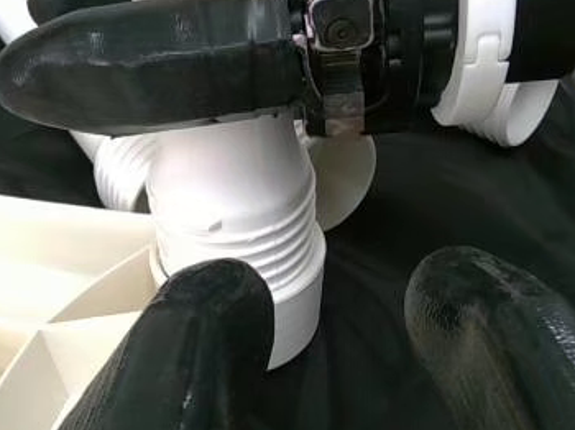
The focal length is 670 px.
**Of the two, pixel (x=488, y=13) and pixel (x=140, y=202), which one is farther back?**
pixel (x=140, y=202)

**Check whether the distance from the camera to pixel (x=570, y=202) exceeds 32 cm. Write 1 for yes and 0 for no.**
0

**For pixel (x=32, y=89) and pixel (x=239, y=343), whose distance to the camera is larger?**
pixel (x=32, y=89)

**Range to pixel (x=542, y=309) in centimetres? Digits only.**
7.2

**Estimate the camera's range to pixel (x=82, y=237). In centimetres, please. Digits only.**
20.7

**Find the distance between pixel (x=140, y=202) and pixel (x=570, y=202). In centimetres, please. Digits only.**
15.3

